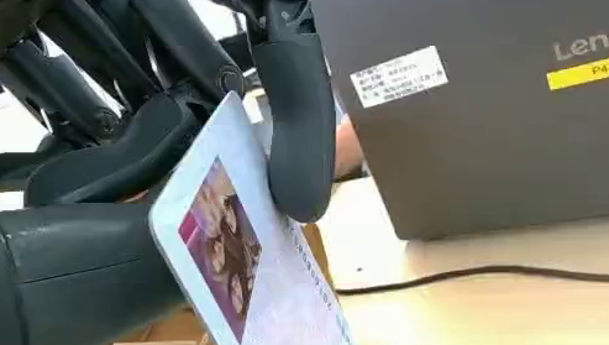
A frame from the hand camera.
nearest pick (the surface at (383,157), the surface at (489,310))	the surface at (489,310)
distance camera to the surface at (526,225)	39.8 cm
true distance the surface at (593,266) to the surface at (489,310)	7.0 cm
